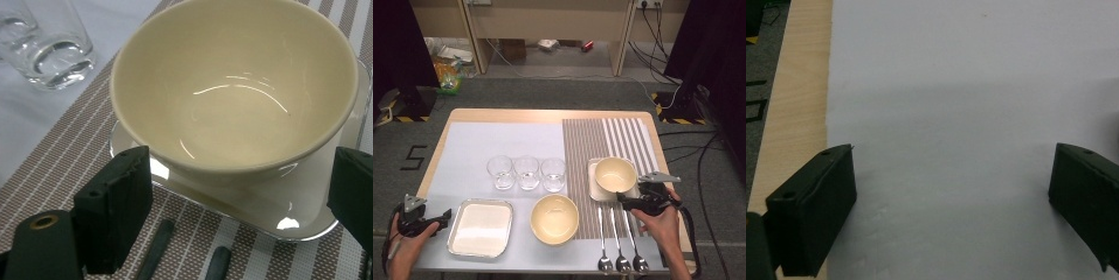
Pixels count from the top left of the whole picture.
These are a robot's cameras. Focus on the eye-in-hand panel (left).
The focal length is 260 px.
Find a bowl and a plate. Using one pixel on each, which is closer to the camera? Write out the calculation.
Bowl: at (232, 90), depth ≈ 19.4 cm
Plate: at (298, 208), depth ≈ 15.5 cm
Depths: 15.5 < 19.4
Closer: plate
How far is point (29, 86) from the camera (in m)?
0.230
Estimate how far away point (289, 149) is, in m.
0.170
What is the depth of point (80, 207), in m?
0.065
